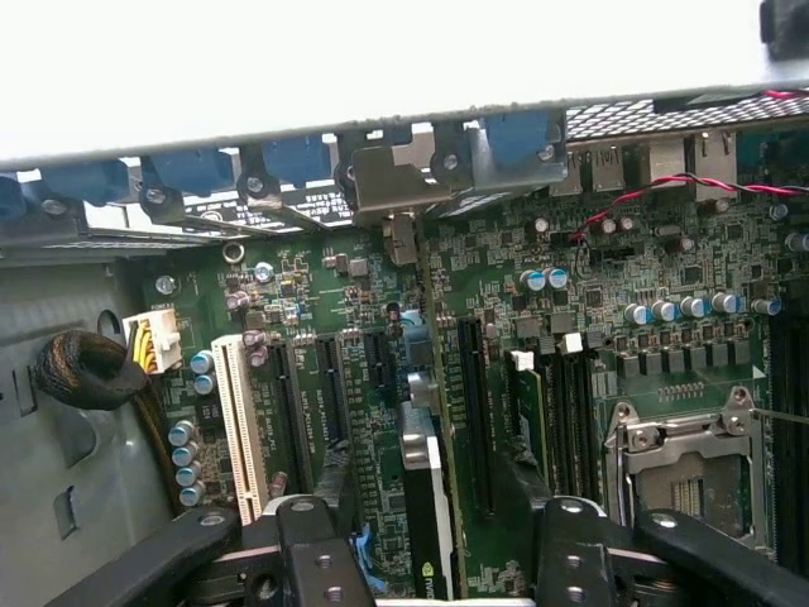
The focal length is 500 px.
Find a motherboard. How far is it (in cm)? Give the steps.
Position in the image: (554, 359)
Edge pixels: (172, 427), (770, 337)
Span in pixels = √((770 − 172)² + (427 − 337)²) = 605 px
Actual span ≈ 27.1 cm
Distance from the camera = focal length × actual span ÷ span in pixels = 500 × 27.1 ÷ 605 = 22.4 cm
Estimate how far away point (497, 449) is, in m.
0.224
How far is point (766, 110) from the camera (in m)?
0.165
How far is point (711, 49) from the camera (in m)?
0.065
